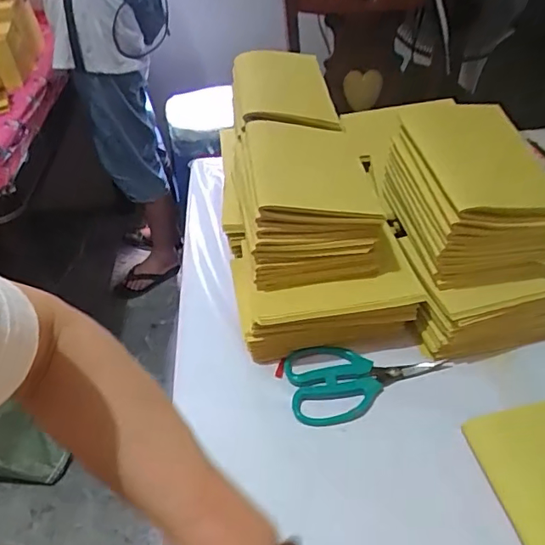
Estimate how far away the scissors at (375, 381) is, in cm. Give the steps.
Opposite edges: (279, 365), (450, 365)
Actual size across the line of sight ≈ 16.2 cm
Size in pixels = 450 - 279 = 171 px
Focal length ≈ 510 px
Distance from the camera = focal length · actual size / size in pixels = 510 · 16.2 / 171 = 48.3 cm
